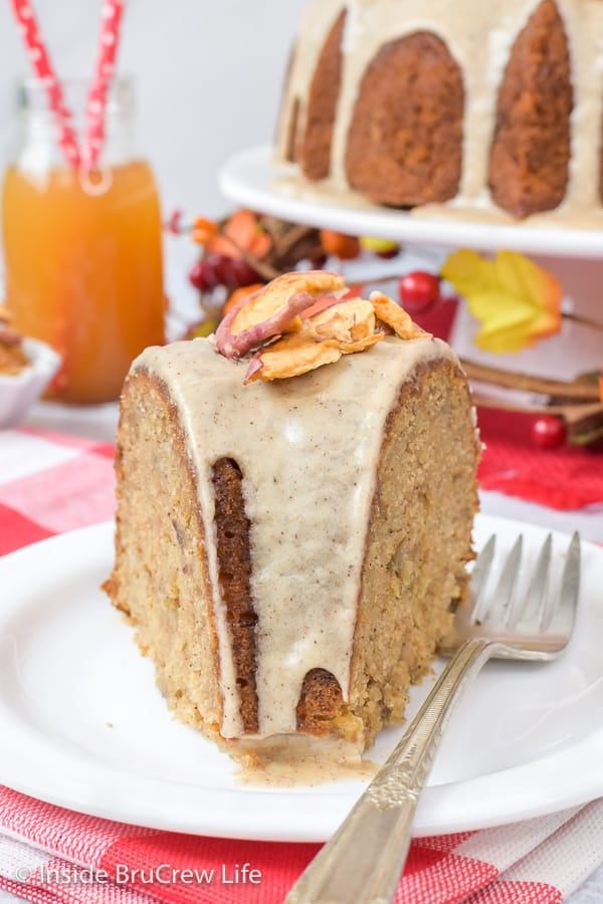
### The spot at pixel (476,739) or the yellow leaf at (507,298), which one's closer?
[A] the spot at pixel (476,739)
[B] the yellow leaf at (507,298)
A

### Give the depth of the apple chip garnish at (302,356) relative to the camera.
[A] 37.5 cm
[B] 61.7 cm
A

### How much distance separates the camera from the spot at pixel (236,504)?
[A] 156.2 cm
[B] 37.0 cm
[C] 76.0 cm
B

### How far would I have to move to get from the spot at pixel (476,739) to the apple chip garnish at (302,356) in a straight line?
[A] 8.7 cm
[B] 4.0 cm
A

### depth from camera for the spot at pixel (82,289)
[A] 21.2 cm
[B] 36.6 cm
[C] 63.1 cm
C

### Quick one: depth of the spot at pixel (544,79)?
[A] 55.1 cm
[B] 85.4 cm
A

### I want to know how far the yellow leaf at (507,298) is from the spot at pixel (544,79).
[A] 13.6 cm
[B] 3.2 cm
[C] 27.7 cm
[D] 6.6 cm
D

